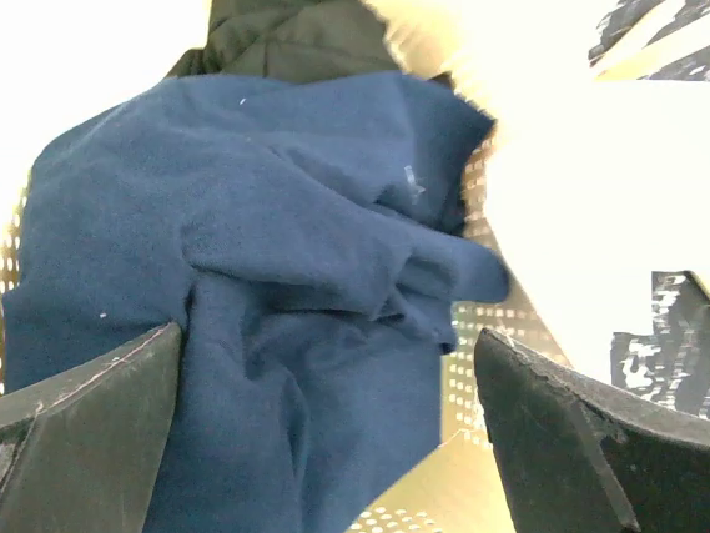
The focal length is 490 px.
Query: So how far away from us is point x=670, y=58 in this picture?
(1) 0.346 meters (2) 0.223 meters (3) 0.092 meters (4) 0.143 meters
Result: 1
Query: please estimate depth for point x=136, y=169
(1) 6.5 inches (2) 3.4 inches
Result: 1
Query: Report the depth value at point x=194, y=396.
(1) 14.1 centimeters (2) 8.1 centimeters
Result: 1
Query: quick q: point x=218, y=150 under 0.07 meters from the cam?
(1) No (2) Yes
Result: 1
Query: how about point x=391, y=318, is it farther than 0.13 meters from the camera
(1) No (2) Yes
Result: 2
